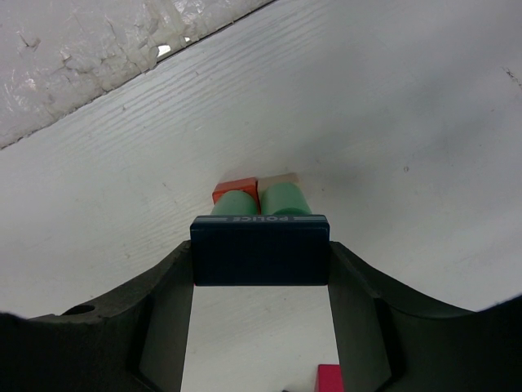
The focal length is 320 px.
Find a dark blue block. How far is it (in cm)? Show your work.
Location: (253, 249)
Endpoints: (259, 216), (260, 285)
Size in pixels = sqrt((260 - 259)**2 + (285 - 216)**2) = 69 px
Real size ~ 3.0 cm
Depth = focal length * real size / size in pixels = 320 * 3.0 / 69 = 13.9 cm
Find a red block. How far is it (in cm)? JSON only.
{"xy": [332, 375], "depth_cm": 28.4}
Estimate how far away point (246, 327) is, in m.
0.277
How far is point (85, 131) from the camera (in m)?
0.230
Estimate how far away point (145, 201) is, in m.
0.245
